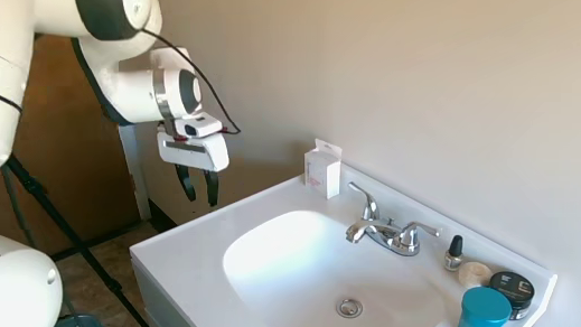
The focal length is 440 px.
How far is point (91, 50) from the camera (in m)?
0.640
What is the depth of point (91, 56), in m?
0.652
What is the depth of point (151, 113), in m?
0.820
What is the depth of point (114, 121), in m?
0.817
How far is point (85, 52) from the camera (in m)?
0.647
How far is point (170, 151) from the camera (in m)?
1.007
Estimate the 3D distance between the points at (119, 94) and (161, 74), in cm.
8.3
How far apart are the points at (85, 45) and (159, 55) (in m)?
0.228
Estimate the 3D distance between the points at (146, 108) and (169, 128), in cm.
11.9
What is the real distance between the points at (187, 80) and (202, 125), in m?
0.112
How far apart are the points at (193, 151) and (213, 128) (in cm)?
7.9
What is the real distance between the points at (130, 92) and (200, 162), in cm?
21.1
